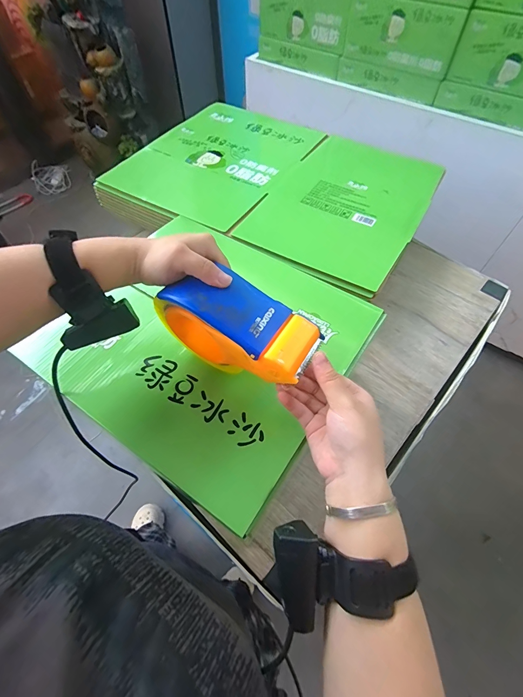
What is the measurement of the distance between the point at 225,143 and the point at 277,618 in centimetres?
110.1

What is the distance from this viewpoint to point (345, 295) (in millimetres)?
455

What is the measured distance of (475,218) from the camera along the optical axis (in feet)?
4.145

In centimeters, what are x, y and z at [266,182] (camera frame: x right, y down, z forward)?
(1.0, -37.3, 74.3)

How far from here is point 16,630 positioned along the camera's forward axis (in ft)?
0.583

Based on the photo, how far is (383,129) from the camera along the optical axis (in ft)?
4.142

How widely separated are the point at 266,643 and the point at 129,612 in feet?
1.998

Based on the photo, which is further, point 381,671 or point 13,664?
point 381,671

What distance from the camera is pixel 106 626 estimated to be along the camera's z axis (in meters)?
0.207

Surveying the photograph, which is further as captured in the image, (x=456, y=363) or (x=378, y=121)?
(x=378, y=121)

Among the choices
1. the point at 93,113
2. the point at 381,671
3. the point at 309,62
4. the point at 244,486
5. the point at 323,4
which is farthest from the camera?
the point at 93,113

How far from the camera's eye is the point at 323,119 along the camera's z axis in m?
1.349

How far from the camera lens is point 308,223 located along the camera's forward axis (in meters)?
0.667

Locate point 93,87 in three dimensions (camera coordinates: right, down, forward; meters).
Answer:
(-0.985, -1.529, 1.928)

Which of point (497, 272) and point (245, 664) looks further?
point (497, 272)

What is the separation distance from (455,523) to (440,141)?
55.56 inches

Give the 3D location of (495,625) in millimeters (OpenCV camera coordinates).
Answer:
(772, 917, 1088)

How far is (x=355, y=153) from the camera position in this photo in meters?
0.812

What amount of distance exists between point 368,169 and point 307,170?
14.6 centimetres

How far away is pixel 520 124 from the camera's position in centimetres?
104.4

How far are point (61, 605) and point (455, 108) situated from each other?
1.545 metres

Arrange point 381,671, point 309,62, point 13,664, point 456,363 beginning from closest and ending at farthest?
point 13,664 < point 381,671 < point 456,363 < point 309,62

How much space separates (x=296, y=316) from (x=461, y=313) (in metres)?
0.491
